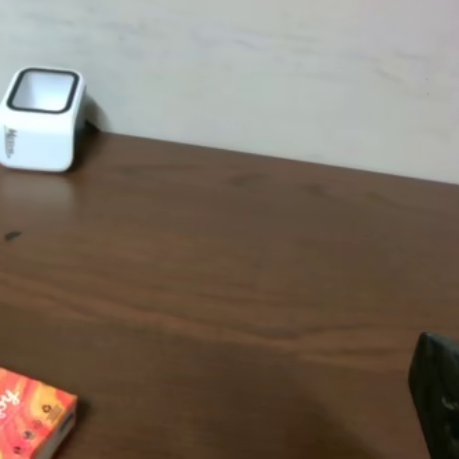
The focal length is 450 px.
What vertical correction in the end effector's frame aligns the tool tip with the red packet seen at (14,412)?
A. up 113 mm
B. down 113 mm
B
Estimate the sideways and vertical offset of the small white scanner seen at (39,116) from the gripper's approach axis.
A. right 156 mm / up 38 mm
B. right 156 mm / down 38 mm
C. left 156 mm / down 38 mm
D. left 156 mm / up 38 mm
C
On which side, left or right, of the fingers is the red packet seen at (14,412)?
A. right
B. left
B
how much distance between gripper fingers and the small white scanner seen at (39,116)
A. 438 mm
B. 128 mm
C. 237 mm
A
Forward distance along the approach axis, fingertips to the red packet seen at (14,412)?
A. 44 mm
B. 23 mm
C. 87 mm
C
